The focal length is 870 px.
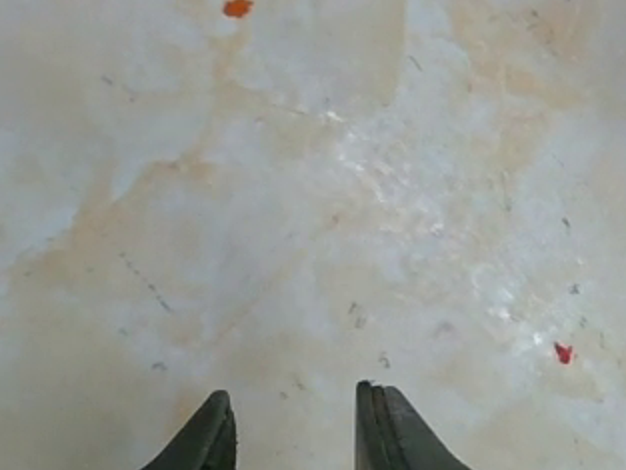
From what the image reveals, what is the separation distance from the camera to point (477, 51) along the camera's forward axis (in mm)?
226

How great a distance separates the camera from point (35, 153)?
0.201 metres

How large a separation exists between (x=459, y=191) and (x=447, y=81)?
0.092 feet

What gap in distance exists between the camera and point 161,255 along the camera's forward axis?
0.674 ft

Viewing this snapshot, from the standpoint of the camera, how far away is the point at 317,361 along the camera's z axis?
0.212m

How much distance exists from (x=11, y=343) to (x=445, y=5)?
135mm

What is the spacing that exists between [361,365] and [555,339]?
0.053 m

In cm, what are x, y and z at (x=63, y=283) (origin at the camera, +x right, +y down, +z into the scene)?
(-5.8, 1.1, 20.0)

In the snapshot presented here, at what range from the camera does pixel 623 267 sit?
0.231 meters

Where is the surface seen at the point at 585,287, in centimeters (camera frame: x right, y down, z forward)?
(7.2, 1.4, 22.8)

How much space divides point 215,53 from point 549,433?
0.129m

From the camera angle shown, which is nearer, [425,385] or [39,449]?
[39,449]

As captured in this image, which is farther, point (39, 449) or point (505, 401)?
point (505, 401)

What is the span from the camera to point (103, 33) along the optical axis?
20.6cm

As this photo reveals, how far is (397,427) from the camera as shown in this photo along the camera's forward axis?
0.425 feet

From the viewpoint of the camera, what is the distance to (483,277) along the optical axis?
22.2cm

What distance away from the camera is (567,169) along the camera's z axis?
0.751 ft

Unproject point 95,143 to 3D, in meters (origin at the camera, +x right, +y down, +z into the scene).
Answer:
(-0.051, -0.021, 0.204)

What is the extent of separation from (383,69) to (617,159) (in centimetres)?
6.8
